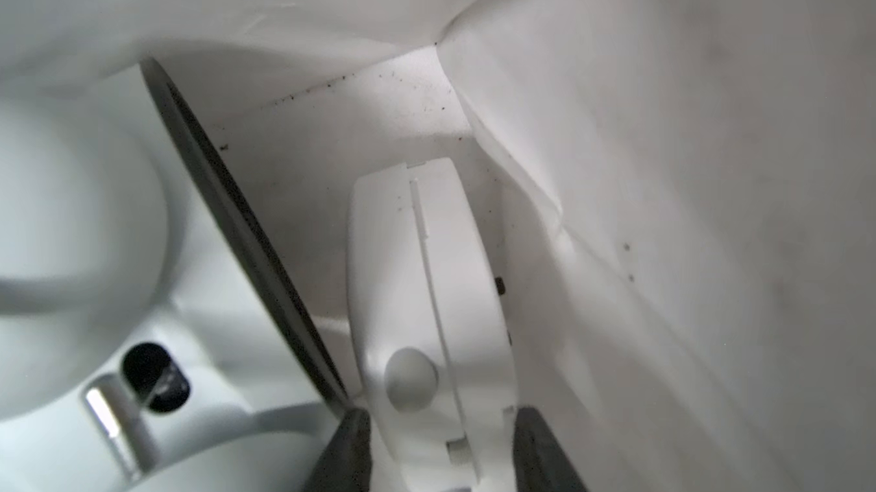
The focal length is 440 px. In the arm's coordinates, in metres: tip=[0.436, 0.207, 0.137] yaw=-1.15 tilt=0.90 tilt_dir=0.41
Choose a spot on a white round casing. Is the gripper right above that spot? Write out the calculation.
White round casing: pixel (420, 304)
Spot straight below the gripper: (430, 428)
Offset right in the picture ≈ -0.003 m
Offset up in the picture ≈ 0.028 m
Picture right, in the arm's axes = (cos(yaw), sin(yaw)) = (cos(-1.15), sin(-1.15)) = (0.408, -0.913)
Picture up, in the arm's axes = (-sin(yaw), cos(yaw)) = (0.913, 0.408)
Move = offset right × picture right + offset up × picture up = -0.003 × (0.408, -0.913) + 0.028 × (0.913, 0.408) = (0.024, 0.014) m
Target = tip + move = (0.436, 0.207) + (0.024, 0.014) = (0.460, 0.221) m
Distance to move = √(0.024² + 0.014²) = 0.028 m
Lined up (within 0.02 m)? 0.028 ≥ 0.02, so no
